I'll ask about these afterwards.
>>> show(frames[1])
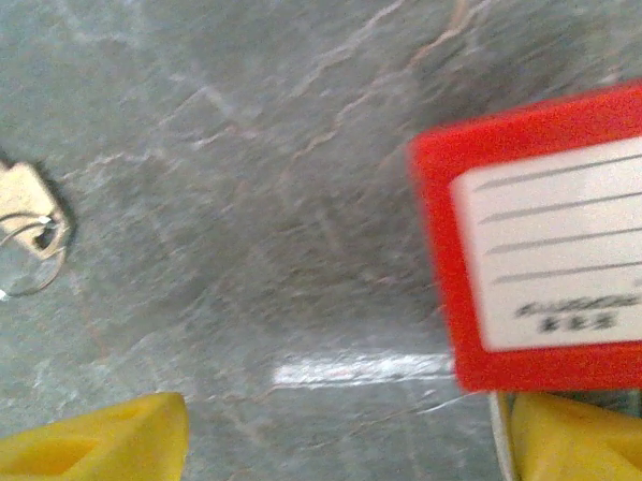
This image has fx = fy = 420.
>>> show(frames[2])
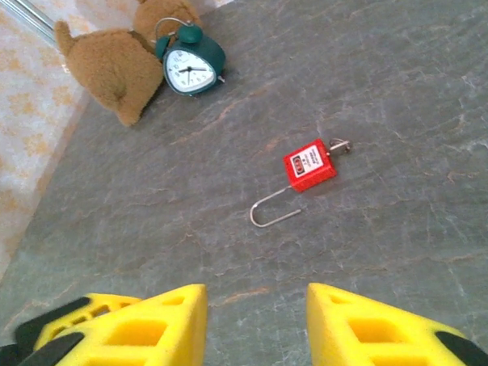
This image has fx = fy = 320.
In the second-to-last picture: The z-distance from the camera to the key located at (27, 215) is 4.6 inches.
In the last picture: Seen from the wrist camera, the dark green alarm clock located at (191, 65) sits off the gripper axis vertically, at 0.8 inches up.
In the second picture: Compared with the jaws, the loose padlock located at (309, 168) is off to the right.
